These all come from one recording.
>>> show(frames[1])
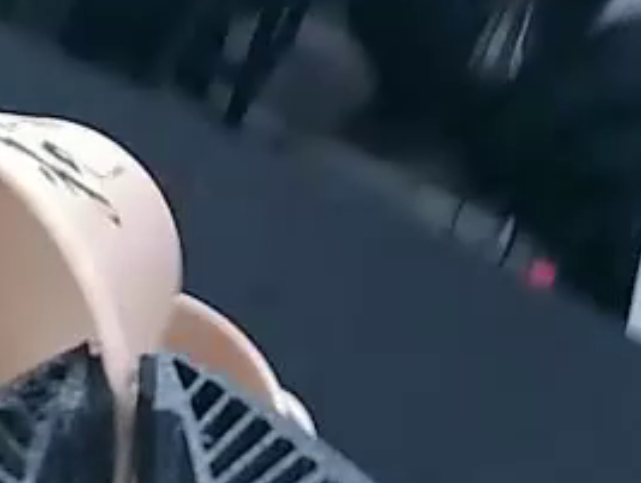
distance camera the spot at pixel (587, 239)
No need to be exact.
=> 101 centimetres.
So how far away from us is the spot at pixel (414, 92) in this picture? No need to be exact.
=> 105 centimetres.
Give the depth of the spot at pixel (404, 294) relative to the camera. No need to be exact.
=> 48 centimetres.
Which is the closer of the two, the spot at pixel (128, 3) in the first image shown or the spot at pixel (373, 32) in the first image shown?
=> The spot at pixel (128, 3) in the first image shown.
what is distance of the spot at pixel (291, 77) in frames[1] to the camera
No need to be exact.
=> 106 centimetres.
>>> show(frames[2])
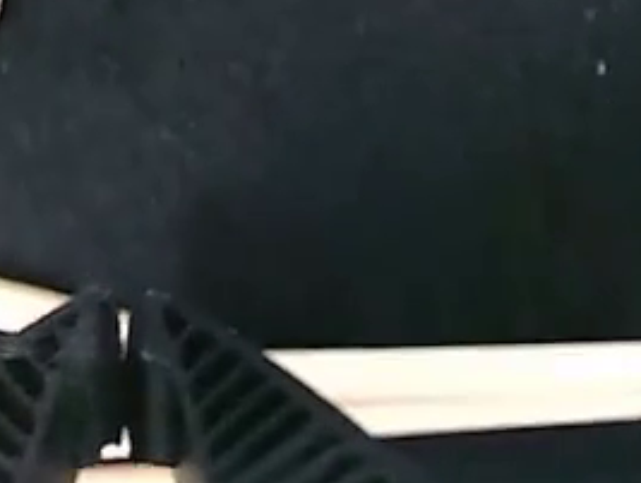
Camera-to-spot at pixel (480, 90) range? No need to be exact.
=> 13 centimetres.
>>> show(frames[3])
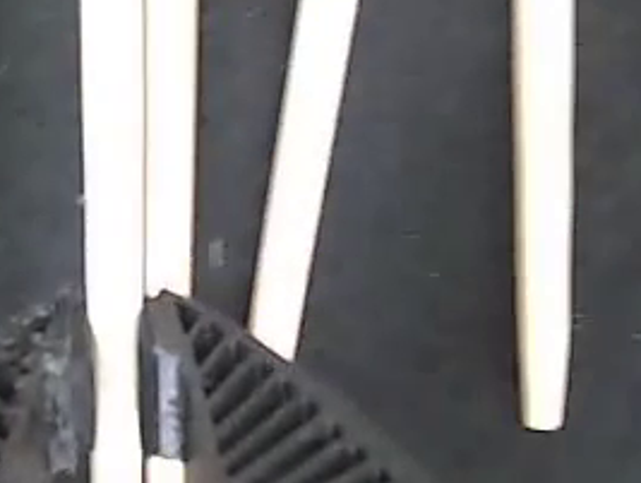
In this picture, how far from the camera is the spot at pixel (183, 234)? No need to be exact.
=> 14 centimetres.
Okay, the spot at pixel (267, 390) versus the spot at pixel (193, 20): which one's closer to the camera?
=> The spot at pixel (267, 390).
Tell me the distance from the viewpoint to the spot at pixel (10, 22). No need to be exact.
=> 13 centimetres.
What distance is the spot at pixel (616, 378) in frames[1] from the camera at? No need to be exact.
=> 49 centimetres.
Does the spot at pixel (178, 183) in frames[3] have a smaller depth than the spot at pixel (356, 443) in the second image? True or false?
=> False.
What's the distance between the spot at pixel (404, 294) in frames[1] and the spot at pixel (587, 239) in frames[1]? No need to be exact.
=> 57 centimetres.
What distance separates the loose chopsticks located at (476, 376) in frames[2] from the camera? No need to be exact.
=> 13 centimetres.
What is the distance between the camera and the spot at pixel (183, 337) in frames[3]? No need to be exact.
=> 12 centimetres.
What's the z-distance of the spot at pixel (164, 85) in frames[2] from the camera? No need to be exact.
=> 14 centimetres.
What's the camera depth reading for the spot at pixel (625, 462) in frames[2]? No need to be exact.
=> 14 centimetres.
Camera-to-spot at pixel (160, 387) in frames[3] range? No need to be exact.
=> 12 centimetres.
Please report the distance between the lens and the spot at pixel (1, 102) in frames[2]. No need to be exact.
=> 14 centimetres.
